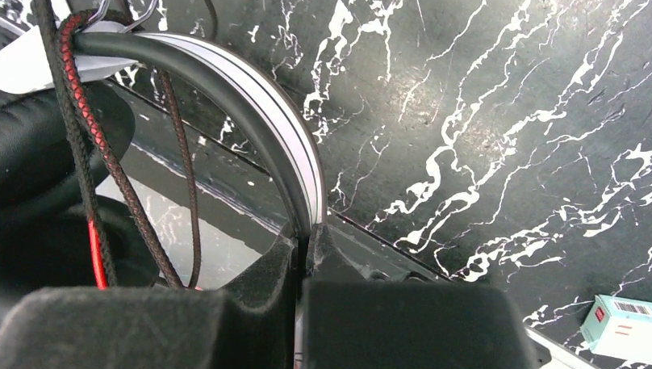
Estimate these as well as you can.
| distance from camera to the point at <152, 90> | 396 mm |
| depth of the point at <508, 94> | 296 mm |
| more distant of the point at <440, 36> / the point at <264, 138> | The point at <440, 36> |
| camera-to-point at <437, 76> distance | 305 mm |
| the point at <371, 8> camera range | 294 mm |
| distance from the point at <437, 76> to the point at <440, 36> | 32 mm |
